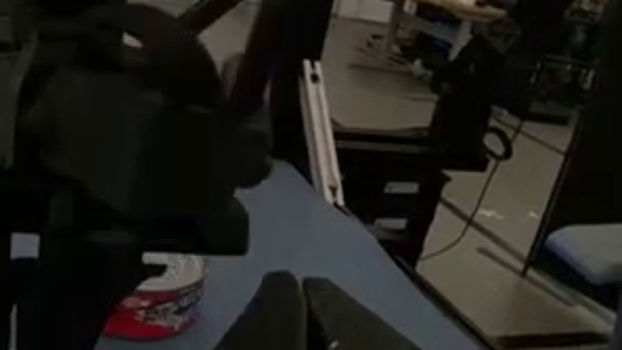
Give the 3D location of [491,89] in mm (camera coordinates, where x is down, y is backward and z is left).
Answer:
(-98, -800, -204)

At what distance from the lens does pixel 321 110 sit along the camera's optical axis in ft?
2.220

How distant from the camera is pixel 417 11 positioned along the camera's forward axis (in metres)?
5.139

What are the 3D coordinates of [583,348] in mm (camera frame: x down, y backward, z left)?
(566, -2268, -878)

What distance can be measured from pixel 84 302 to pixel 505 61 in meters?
0.636

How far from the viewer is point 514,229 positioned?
3.142m

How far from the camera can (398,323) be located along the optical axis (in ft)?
1.496

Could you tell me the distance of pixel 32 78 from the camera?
204 millimetres

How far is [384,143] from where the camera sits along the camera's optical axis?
2.622 ft

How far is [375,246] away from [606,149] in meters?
1.980

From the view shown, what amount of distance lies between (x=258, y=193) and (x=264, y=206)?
2.6cm

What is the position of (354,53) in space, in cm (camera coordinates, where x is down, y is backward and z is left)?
(-87.1, -495.9, -30.3)

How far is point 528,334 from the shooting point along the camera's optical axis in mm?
2275

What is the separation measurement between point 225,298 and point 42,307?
0.206 meters

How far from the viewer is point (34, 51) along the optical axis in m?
0.204

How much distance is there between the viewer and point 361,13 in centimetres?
510.4

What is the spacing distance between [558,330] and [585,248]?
5.494ft
